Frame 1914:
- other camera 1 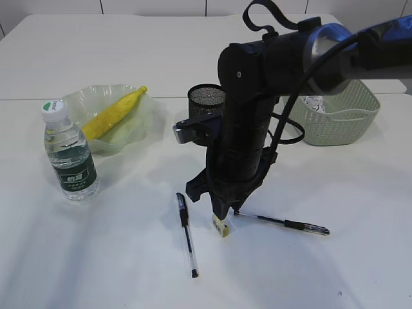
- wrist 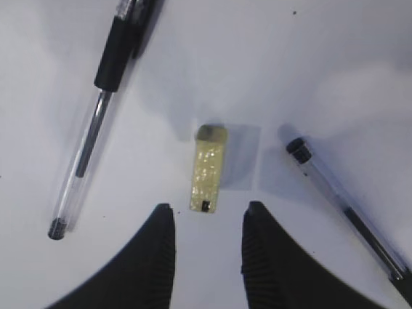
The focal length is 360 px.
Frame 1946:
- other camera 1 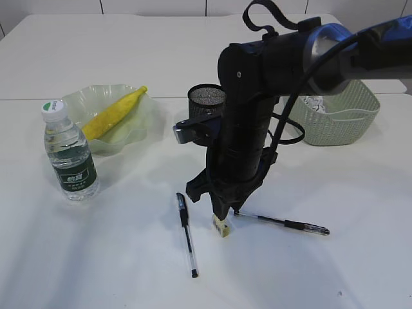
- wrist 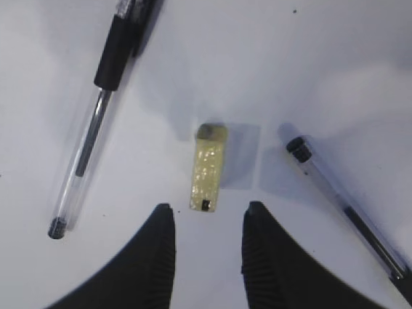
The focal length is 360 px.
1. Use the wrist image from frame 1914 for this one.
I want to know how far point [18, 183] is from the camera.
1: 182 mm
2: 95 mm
1
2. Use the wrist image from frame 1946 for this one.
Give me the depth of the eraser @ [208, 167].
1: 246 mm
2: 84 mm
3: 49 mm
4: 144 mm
4
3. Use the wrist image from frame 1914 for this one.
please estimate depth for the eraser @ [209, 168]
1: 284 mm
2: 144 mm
2
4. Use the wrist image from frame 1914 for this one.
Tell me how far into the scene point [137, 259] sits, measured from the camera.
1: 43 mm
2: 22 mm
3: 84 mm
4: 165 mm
3
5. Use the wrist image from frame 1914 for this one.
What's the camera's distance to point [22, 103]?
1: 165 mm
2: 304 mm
1
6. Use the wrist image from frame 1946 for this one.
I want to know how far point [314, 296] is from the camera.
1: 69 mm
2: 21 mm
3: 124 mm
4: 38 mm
1
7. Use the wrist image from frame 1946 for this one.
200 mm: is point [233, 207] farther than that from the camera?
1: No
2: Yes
1
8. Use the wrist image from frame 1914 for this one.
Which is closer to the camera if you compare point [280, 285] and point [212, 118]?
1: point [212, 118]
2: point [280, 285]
2
